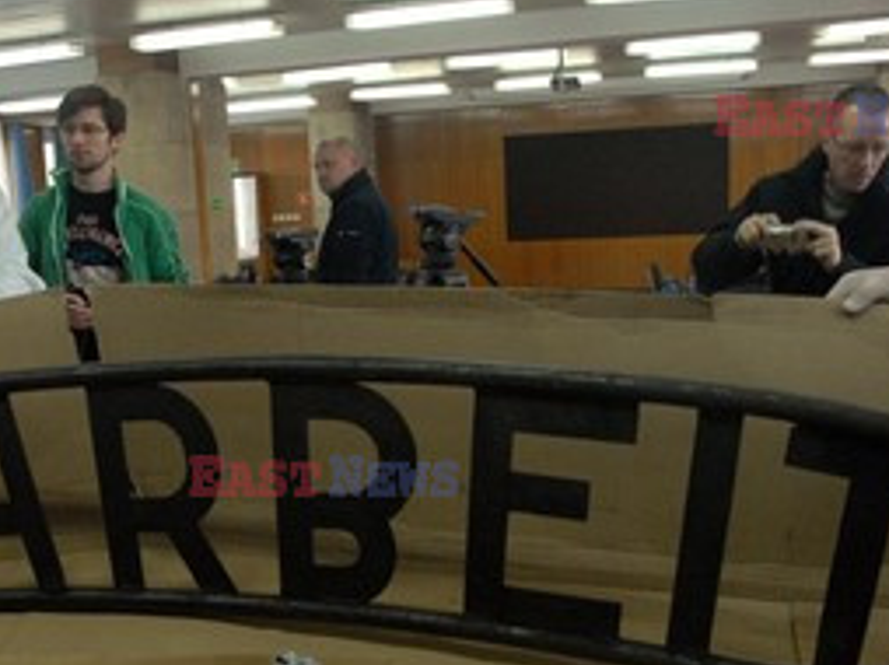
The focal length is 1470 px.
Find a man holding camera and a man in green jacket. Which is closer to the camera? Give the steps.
Man holding camera: at (827, 211), depth: about 392.8 cm
Man in green jacket: at (96, 215), depth: about 435.7 cm
Depths: 392.8 < 435.7
Closer to the camera: man holding camera
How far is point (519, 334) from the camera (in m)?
2.21
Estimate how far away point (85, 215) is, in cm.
435.9
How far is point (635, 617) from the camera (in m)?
2.17
